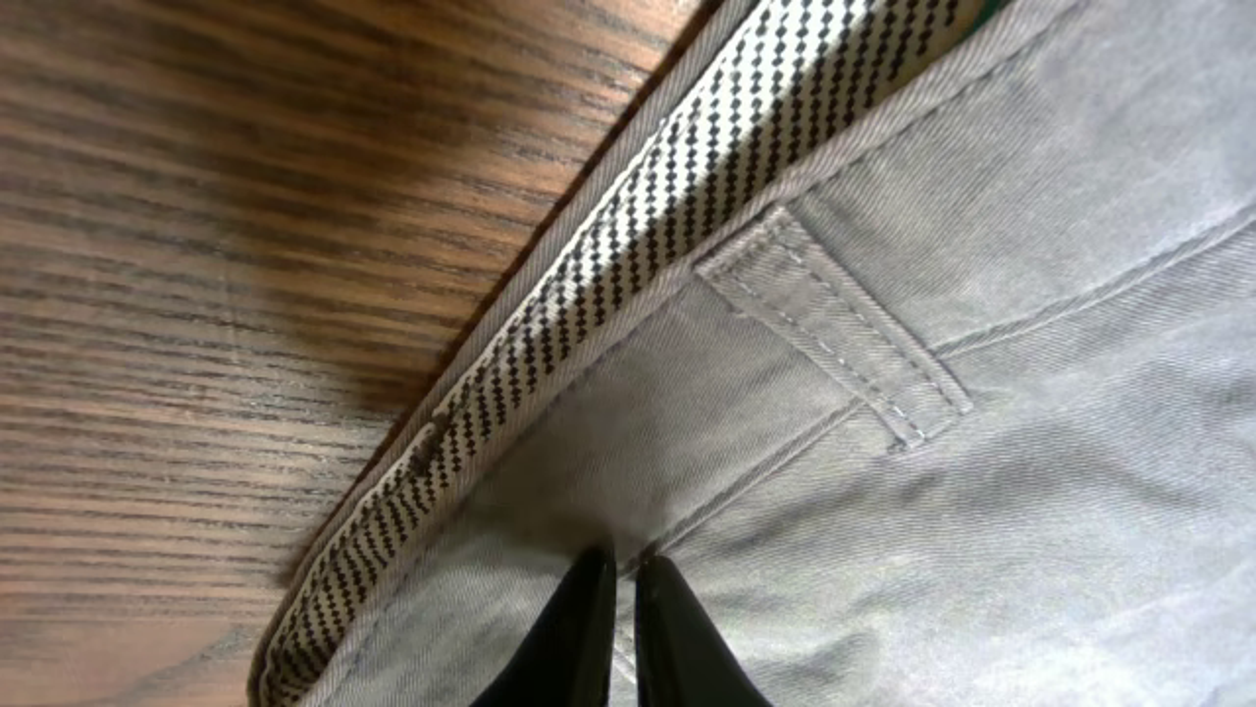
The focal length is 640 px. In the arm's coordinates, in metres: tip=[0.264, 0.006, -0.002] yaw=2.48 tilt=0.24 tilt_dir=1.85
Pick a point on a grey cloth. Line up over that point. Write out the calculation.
Grey cloth: at (909, 413)
Going straight down, the gripper lands at: (624, 580)
Offset right in the image ≈ 0.039 m
Offset up in the image ≈ 0.027 m
Image right, in the arm's axes = (cos(yaw), sin(yaw)) = (cos(2.48), sin(2.48)) = (-0.789, 0.614)
Image up, in the arm's axes = (-sin(yaw), cos(yaw)) = (-0.614, -0.789)
Move = offset right × image right + offset up × image up = 0.039 × (-0.789, 0.614) + 0.027 × (-0.614, -0.789) = (-0.047, 0.003) m
Goal = tip + move = (0.264, 0.006) + (-0.047, 0.003) = (0.217, 0.009) m
Distance to move = √((-0.047)² + 0.003²) = 0.047 m
Lined up before the move (within 0.02 m)? 0.047 ≥ 0.02, so no
